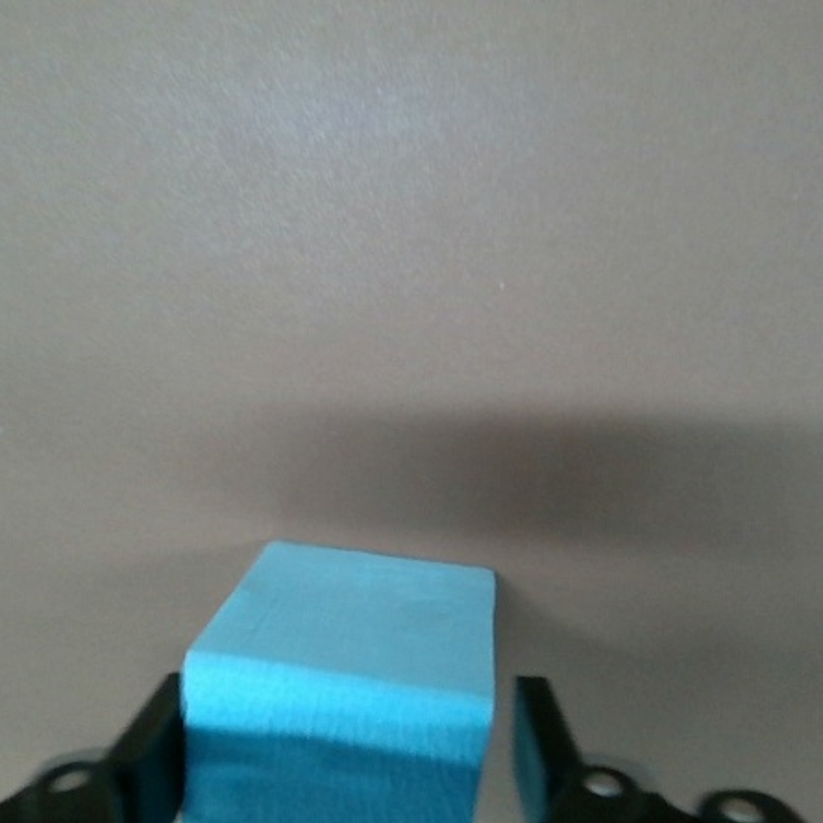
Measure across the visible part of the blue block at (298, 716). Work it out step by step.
Actual size ≈ 5.7 cm
Edge pixels: (186, 713), (491, 722)
Apparent size = √((491 - 186)² + (722 - 713)²) = 305 px
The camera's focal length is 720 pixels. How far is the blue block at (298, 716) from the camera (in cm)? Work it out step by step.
Depth = focal length · actual size / apparent size = 720 · 5.7 / 305 = 13.5 cm
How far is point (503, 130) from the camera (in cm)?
16.7
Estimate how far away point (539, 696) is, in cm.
14.2
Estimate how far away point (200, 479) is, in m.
0.190
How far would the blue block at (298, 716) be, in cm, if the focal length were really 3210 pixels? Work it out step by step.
Depth = focal length · actual size / apparent size = 3210 · 5.7 / 305 = 60.0 cm
